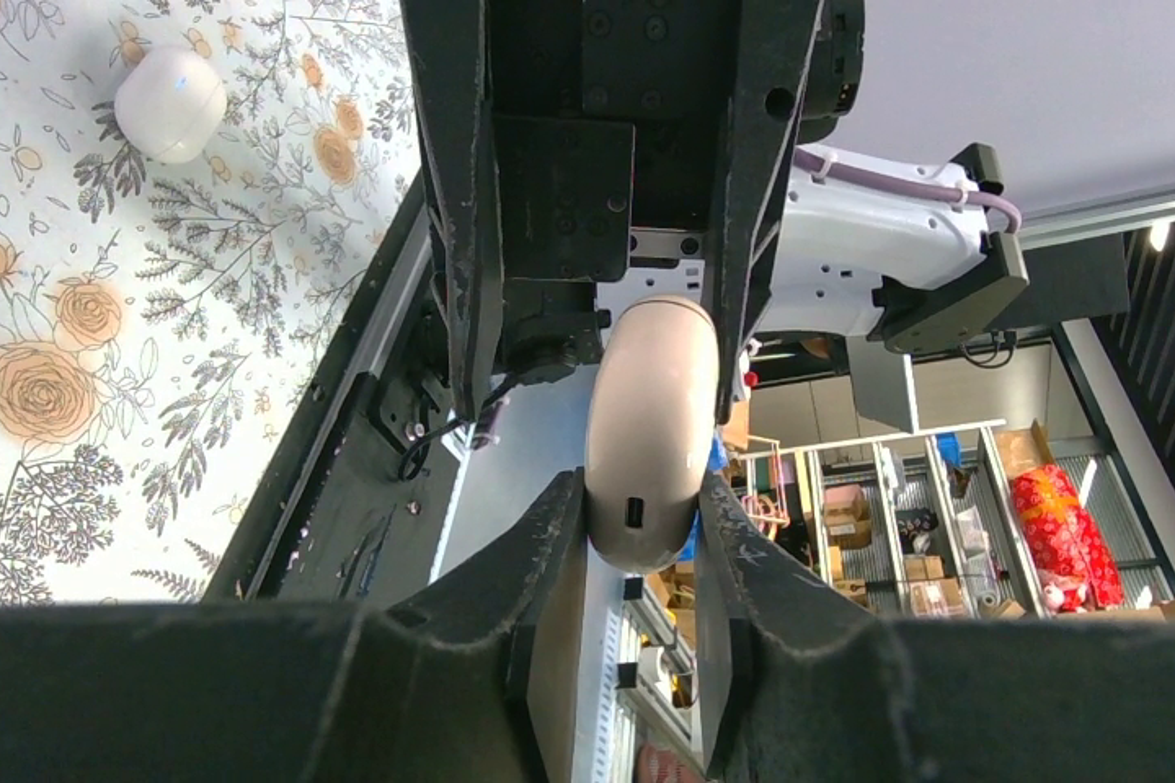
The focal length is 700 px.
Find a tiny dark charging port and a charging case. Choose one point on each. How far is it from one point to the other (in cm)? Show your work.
Tiny dark charging port: at (635, 513), depth ≈ 12.5 cm
Charging case: at (650, 408), depth ≈ 11.9 cm
Difference in the image plane ≈ 1.9 cm
Depth difference = 12.5 - 11.9 = 0.6 cm
Distance = sqrt(difference in the image plane^2 + depth difference^2) = sqrt(1.9^2 + 0.6^2) = 2.0 cm
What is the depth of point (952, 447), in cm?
413.7
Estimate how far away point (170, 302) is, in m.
0.34
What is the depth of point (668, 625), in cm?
96.4
